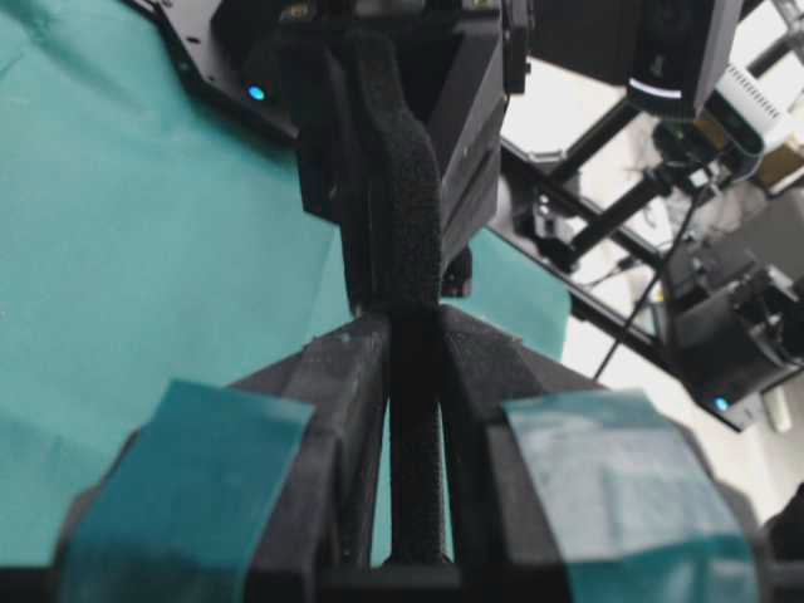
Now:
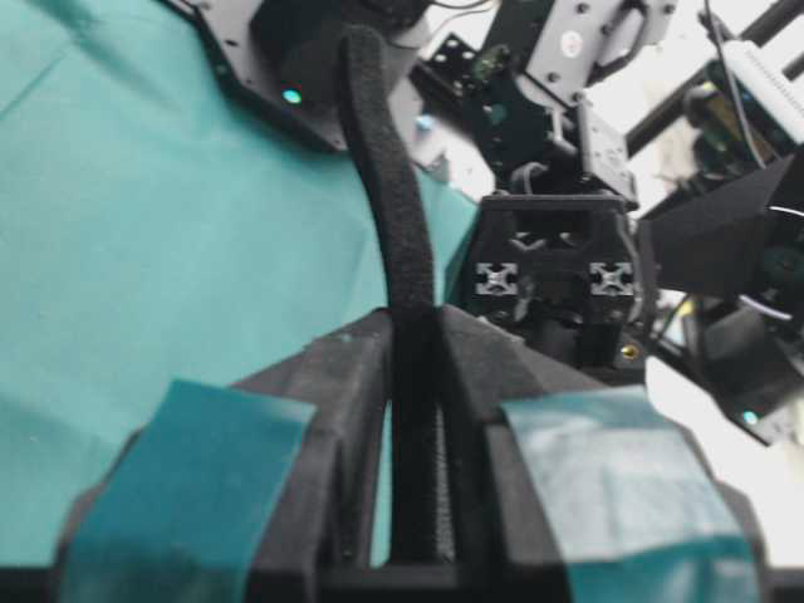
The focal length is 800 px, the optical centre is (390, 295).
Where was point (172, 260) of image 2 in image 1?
[137, 260]
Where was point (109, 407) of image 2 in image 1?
[75, 408]
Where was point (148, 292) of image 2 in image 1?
[113, 292]
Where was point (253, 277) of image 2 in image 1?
[218, 275]
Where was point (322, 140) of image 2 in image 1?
[286, 136]
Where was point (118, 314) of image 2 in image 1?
[83, 315]
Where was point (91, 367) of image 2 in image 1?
[55, 369]
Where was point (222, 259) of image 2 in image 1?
[187, 258]
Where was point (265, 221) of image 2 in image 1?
[230, 219]
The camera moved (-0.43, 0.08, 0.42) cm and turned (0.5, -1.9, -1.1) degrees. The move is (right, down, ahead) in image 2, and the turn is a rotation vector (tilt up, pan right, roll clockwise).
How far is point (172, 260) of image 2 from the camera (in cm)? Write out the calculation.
In image 1: (137, 260)
Lens distortion: small
Without the rotation = (137, 260) rotated by (-0.5, 1.9, 1.1) degrees = (167, 263)
Shift in x = 167 - 172 = -5 px, too small to triangulate
Depth by eye ≈ 45.1 cm
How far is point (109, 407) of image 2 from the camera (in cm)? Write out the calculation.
In image 1: (75, 408)
Lens distortion: small
Without the rotation = (75, 408) rotated by (-0.5, 1.9, 1.1) degrees = (103, 408)
Shift in x = 103 - 109 = -6 px, too small to triangulate
Depth by eye ≈ 37.5 cm
